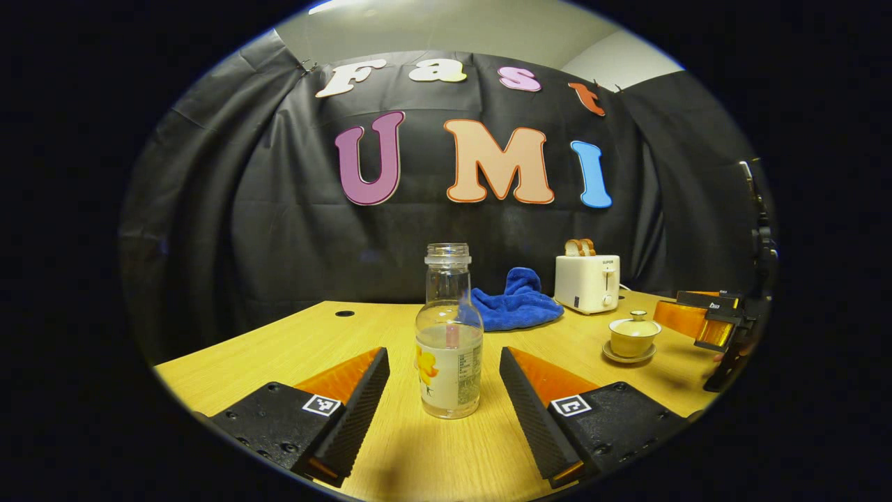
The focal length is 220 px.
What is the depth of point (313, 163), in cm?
59.0
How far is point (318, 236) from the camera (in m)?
0.616
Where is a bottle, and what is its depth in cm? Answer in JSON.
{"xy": [447, 319], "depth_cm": 15.9}
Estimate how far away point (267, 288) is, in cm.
59.1
